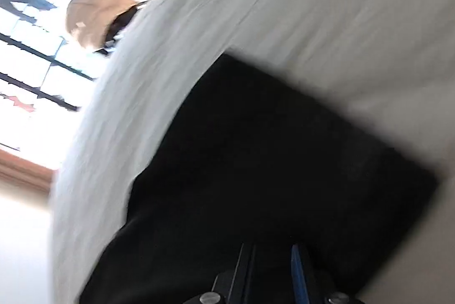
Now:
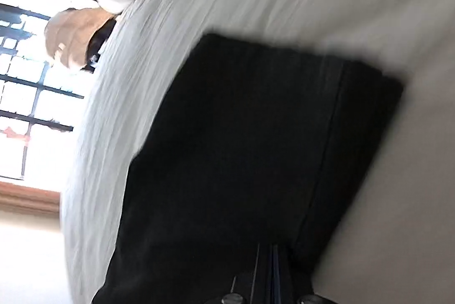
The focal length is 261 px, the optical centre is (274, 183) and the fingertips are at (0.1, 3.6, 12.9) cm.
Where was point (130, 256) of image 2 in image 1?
[120, 268]
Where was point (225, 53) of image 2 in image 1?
[244, 82]
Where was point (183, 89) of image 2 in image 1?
[195, 105]
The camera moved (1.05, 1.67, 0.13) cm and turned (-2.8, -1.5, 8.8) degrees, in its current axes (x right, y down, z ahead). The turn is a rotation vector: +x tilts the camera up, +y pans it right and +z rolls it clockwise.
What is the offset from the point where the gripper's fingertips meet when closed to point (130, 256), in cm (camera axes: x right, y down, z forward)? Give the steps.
Same point in image 1: (120, 268)
Lens distortion: too large to triangulate
Depth by eye ~ 21.1 cm
Right of the camera ~ -13.6 cm
Down from the camera ~ 6.9 cm
Offset = (right, down, depth) - fingertips = (-13.6, 6.9, 21.1) - (0.1, 3.6, 12.9) = (-13.7, 3.3, 8.2) cm
Between the fingers? no
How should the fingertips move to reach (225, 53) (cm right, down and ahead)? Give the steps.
Same point in image 1: (244, 82)
Lens distortion: too large to triangulate
Depth by eye ~ 19.3 cm
Right of the camera ~ -4.1 cm
Down from the camera ~ -10.8 cm
Offset = (right, down, depth) - fingertips = (-4.1, -10.8, 19.3) - (0.1, 3.6, 12.9) = (-4.2, -14.4, 6.4) cm
Between the fingers? no
